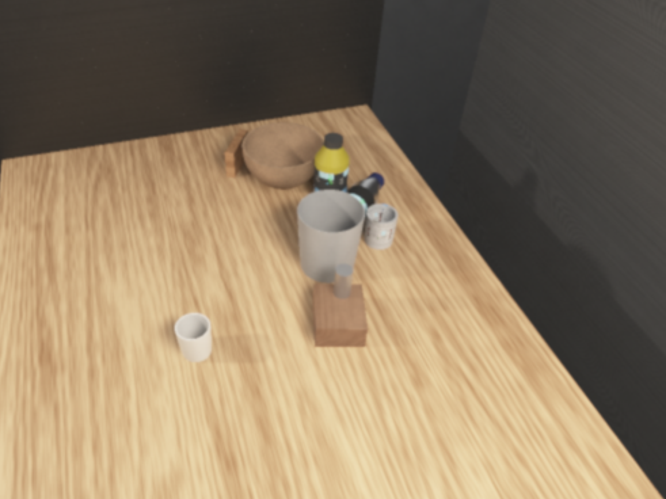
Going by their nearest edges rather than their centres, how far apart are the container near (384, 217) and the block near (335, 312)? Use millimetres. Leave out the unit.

116

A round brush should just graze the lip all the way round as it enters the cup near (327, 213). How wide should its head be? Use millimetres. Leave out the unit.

93

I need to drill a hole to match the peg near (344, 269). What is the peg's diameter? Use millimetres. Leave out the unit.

24

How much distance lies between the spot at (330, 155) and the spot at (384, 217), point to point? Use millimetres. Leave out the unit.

131

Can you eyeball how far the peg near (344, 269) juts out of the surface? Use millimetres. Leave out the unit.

45

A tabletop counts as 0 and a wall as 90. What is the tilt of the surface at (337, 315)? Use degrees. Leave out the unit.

0

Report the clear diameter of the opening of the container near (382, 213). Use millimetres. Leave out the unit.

41

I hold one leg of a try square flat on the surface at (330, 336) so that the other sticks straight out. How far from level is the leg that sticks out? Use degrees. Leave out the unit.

0

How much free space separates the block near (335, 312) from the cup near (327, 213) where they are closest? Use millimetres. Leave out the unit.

36

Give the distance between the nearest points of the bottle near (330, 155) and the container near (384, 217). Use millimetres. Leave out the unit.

75

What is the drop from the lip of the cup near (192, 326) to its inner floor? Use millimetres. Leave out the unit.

47

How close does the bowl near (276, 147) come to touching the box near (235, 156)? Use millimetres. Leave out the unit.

14

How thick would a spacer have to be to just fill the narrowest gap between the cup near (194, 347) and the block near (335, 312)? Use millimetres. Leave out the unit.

136

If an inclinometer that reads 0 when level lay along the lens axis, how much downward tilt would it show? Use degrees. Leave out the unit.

43

